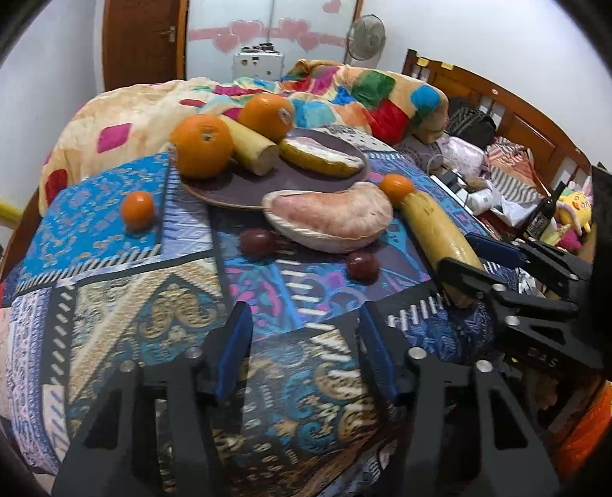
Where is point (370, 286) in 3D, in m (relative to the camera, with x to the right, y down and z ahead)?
(0.042, 0.025, 0.151)

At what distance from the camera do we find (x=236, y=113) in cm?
40.6

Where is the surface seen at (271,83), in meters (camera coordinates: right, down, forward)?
(-0.158, -0.748, 0.884)

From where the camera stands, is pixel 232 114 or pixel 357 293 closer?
pixel 357 293

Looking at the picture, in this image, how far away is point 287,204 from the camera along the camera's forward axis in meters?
0.15

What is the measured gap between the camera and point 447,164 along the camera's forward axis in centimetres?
81.0

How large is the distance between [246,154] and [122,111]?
0.55 m

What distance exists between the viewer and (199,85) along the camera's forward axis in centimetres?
67.2

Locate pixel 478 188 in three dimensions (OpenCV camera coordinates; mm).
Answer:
(621, -215, 674)

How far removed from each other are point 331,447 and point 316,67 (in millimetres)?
1173

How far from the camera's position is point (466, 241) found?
0.511ft

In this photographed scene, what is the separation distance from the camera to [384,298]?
0.14 meters

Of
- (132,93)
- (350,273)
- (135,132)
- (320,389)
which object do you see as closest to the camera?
(320,389)

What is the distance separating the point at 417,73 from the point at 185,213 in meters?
1.76

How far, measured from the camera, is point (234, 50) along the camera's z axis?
1.36 m

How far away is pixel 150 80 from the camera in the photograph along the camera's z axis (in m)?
1.56

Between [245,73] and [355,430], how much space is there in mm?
1829

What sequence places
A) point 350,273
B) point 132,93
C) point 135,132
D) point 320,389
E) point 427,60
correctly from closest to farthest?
point 320,389 → point 350,273 → point 135,132 → point 132,93 → point 427,60

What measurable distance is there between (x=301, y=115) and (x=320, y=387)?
59.5 centimetres

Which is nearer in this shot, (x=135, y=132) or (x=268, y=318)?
(x=268, y=318)

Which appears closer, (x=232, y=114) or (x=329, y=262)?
(x=329, y=262)

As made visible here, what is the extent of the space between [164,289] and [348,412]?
129 millimetres

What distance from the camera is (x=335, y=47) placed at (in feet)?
5.15
